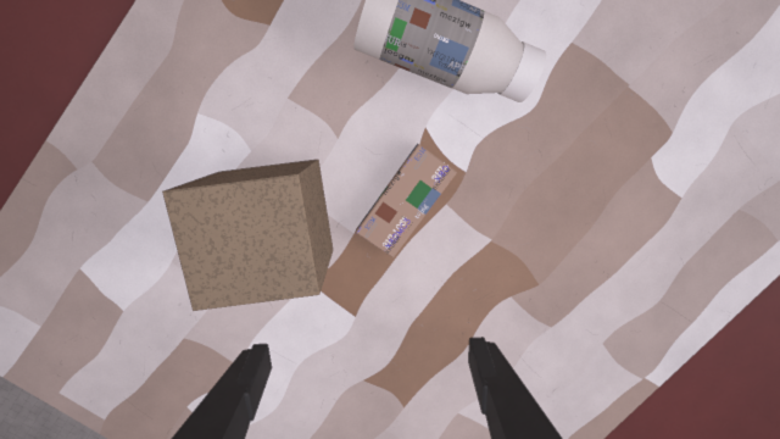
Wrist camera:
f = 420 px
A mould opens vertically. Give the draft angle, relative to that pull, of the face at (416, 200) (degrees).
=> 90°
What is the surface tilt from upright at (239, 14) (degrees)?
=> 90°
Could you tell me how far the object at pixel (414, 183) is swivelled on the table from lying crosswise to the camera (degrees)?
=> 55°
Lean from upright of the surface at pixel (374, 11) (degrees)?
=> 80°
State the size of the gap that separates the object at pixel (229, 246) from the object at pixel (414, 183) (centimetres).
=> 1.7 centimetres
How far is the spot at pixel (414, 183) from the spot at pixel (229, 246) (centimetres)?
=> 11.6 centimetres
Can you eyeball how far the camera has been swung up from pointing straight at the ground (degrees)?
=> 14°
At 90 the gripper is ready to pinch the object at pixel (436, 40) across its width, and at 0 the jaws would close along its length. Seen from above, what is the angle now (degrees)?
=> 22°
